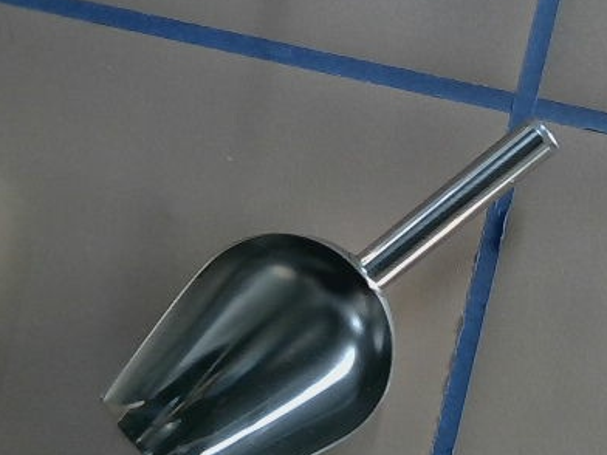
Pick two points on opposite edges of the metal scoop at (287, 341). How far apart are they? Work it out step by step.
Real size ≈ 23.7 cm
Opposite edges: (144, 454), (551, 134)
Size in the image = sqrt((551 - 144)^2 + (454 - 134)^2) = 518 px
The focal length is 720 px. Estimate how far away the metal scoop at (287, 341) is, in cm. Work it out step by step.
Distance from the camera = focal length * real size / size in the image = 720 * 23.7 / 518 = 32.9 cm
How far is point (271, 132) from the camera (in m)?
0.353
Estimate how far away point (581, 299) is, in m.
0.344
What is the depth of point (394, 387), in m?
0.350
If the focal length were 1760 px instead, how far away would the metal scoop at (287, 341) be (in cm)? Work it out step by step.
Distance from the camera = focal length * real size / size in the image = 1760 * 23.7 / 518 = 80.5 cm
